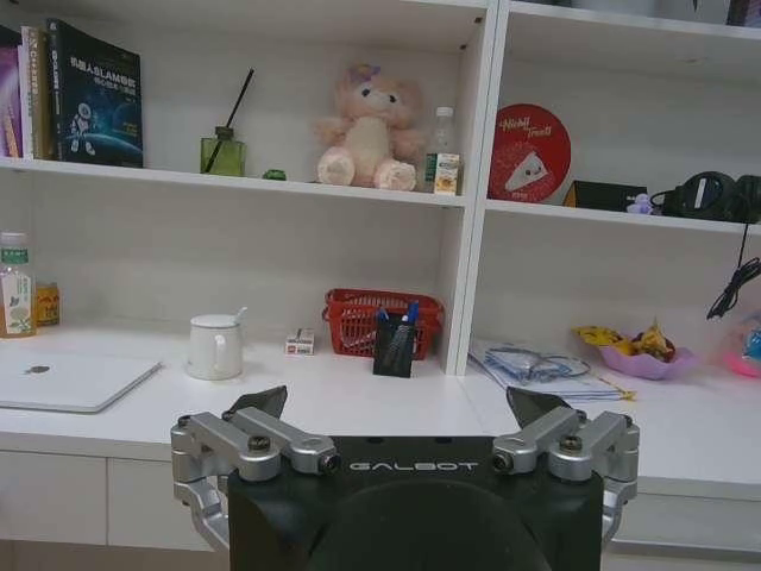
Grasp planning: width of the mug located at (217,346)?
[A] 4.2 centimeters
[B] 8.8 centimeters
B
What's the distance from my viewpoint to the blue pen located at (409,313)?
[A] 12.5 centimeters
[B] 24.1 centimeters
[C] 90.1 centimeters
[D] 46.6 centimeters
C
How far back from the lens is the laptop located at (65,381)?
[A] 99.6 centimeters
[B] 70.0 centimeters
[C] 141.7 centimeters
B
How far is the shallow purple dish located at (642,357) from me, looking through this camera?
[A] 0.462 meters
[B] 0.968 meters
B
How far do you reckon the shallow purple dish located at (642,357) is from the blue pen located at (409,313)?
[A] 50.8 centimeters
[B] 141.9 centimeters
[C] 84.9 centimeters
A
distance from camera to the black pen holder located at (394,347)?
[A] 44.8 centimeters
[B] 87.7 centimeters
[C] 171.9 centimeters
B
